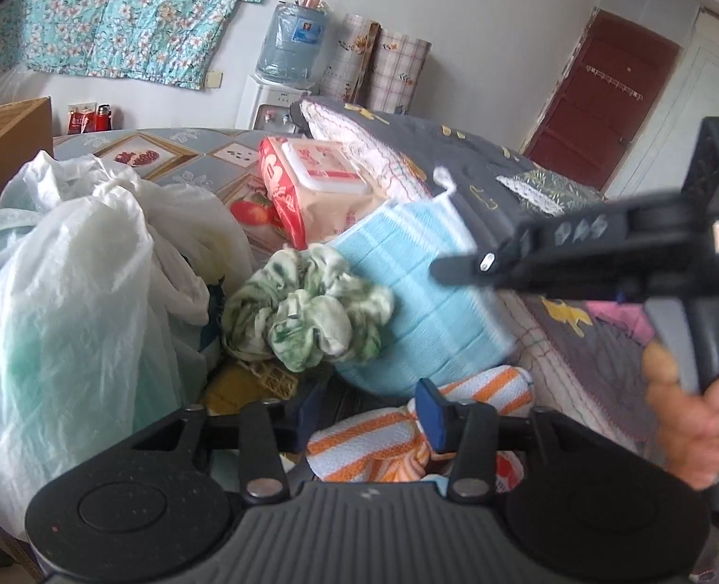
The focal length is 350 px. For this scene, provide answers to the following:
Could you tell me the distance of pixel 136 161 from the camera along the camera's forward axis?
336 mm

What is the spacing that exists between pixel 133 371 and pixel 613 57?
2.880 meters

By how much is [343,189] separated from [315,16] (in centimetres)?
130.9

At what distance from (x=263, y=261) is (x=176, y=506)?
24.5 centimetres

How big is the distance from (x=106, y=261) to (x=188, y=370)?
0.059 m

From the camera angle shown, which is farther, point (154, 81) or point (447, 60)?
point (447, 60)

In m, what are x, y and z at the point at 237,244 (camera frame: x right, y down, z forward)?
(-0.070, -0.027, 0.193)

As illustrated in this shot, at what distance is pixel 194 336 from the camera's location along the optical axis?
0.141m

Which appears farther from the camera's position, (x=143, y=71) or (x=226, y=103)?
(x=226, y=103)

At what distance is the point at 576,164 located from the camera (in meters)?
2.019

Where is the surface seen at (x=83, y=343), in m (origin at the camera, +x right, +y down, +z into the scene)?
(-0.086, 0.015, 0.083)

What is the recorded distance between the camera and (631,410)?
0.827 ft

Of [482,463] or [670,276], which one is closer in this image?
[482,463]

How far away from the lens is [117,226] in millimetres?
115

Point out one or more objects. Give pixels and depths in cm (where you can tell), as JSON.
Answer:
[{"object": "green scrunchie", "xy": [309, 313]}, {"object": "grey quilt", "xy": [459, 154], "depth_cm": 59.4}, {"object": "folded blue towel", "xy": [412, 313], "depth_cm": 21.2}, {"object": "orange-striped cloth", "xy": [365, 434]}, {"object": "cardboard box", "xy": [19, 135]}]

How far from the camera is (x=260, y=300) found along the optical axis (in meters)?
0.181

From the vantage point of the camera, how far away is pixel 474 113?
6.437 ft

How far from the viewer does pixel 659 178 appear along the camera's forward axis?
4.957ft
